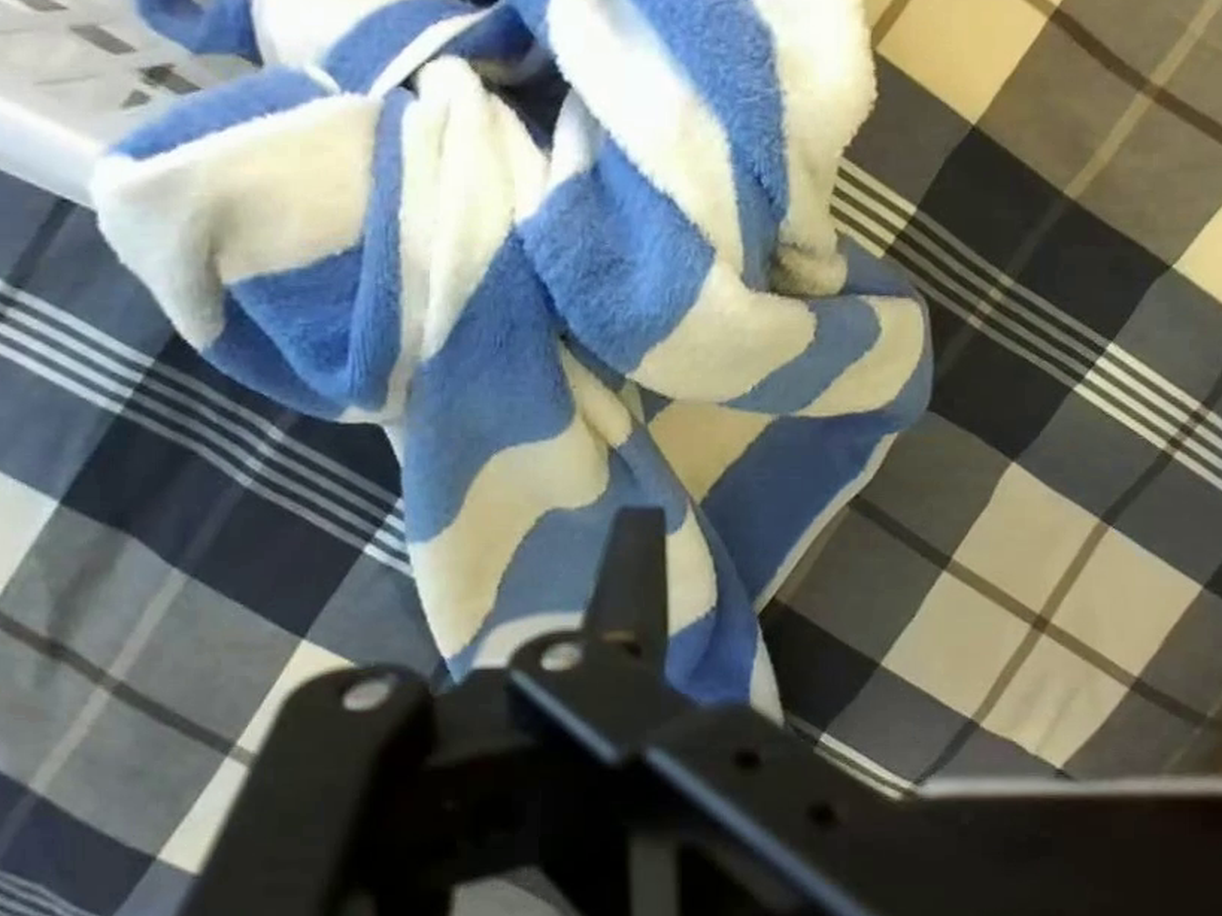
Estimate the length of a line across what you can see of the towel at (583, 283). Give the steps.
Physical size ≈ 33.2 cm
Opposite edges: (145, 283), (904, 283)
Apparent size = 904 - 145 = 759 px
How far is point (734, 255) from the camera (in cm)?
40.8
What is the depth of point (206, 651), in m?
0.644
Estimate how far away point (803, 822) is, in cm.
8.3
